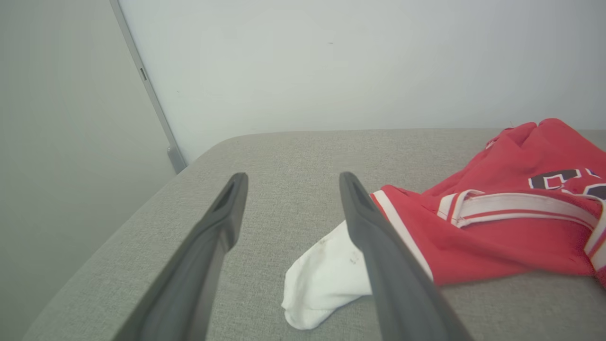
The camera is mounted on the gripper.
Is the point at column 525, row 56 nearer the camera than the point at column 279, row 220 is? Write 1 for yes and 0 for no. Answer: 0
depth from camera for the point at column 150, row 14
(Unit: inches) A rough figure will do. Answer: approx. 26 inches
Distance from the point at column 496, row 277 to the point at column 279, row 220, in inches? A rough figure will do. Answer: approx. 9 inches
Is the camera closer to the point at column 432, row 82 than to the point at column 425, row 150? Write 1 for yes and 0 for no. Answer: 0
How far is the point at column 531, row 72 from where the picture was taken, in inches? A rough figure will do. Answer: approx. 21 inches
